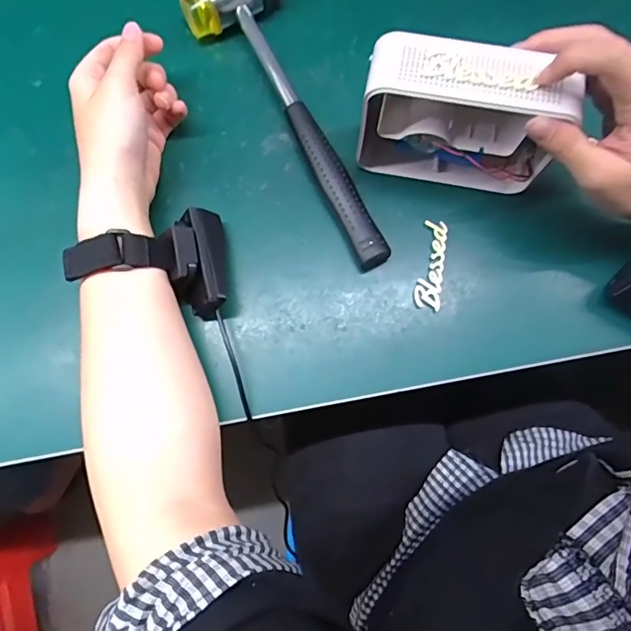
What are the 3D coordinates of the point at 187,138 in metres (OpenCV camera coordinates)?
(-0.100, -0.139, 0.372)

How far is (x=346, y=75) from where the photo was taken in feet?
1.261

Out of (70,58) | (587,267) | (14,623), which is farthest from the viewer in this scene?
(14,623)

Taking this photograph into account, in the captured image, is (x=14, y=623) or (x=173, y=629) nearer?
(x=173, y=629)

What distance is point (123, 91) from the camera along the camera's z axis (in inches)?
11.92

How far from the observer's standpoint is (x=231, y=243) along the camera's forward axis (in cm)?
35.8

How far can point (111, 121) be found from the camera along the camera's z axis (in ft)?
0.991

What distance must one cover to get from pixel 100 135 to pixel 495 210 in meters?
0.284

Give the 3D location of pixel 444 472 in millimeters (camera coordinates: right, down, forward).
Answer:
(109, 133, 404)

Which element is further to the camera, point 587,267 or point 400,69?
point 587,267

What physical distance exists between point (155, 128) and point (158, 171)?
0.034 m

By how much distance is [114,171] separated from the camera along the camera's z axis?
0.302 metres

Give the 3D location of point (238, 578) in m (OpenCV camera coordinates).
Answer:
(-0.035, 0.121, 0.218)

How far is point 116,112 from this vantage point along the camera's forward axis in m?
0.303

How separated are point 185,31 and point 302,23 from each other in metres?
0.096

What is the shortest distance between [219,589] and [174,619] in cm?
2.3

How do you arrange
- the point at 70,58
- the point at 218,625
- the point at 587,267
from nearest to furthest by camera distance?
the point at 218,625 < the point at 587,267 < the point at 70,58

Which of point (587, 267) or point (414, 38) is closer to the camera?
point (414, 38)

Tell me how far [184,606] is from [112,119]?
0.916ft

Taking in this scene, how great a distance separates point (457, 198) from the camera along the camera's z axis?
36.6cm

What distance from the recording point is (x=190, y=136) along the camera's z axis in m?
0.373

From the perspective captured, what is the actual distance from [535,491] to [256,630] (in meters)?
0.297

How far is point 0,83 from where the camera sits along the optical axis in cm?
38.6
